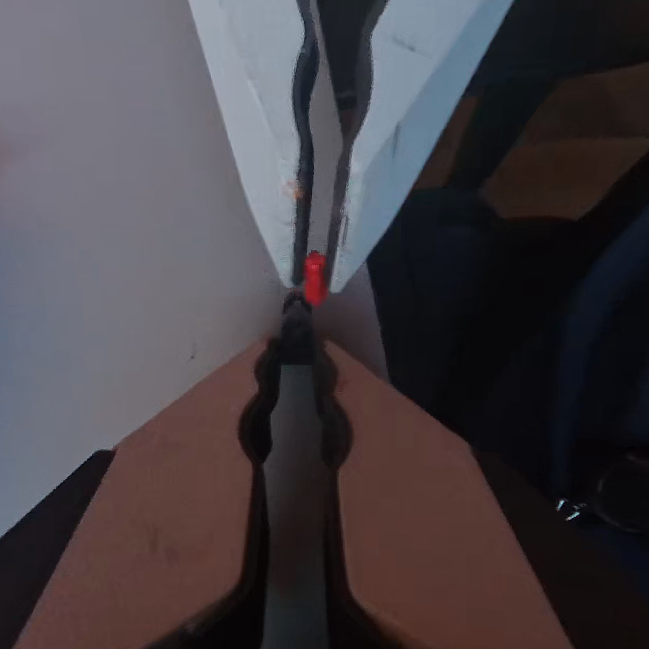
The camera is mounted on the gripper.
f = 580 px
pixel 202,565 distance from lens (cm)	7.1
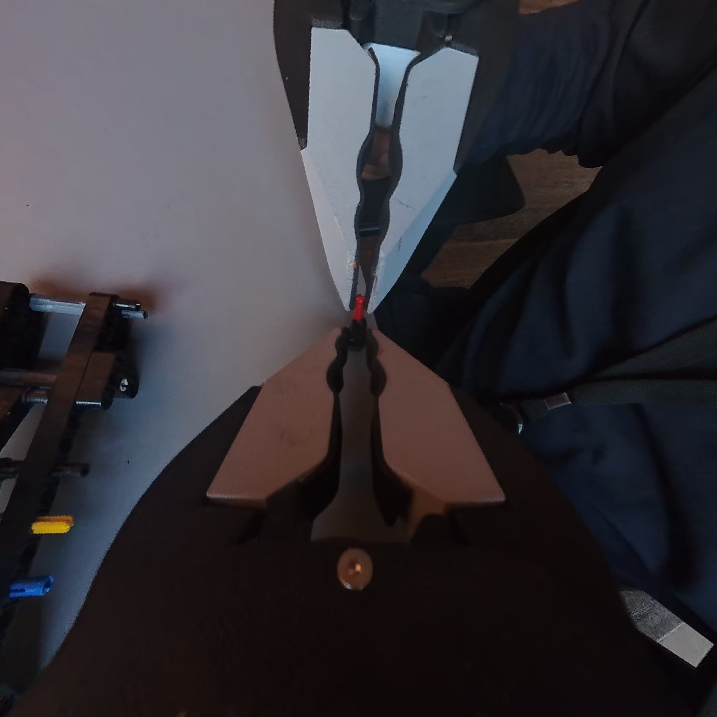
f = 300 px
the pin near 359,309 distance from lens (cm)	13.5
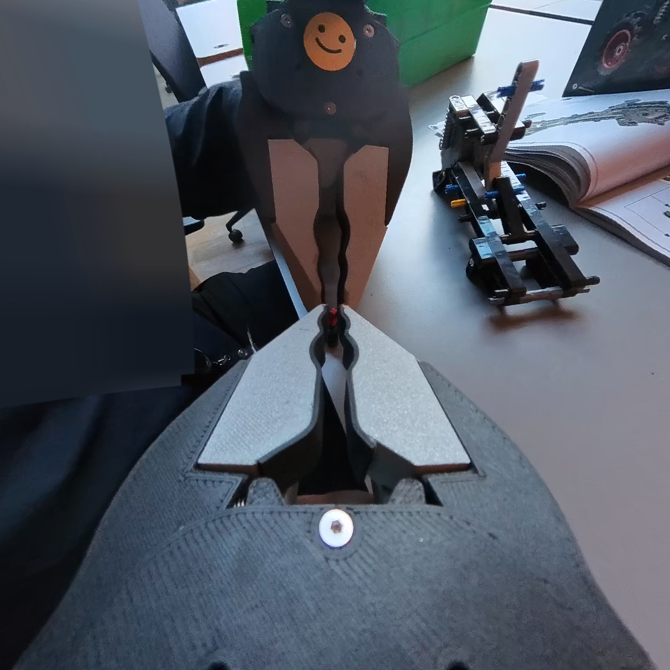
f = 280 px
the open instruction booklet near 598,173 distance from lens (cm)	19.6
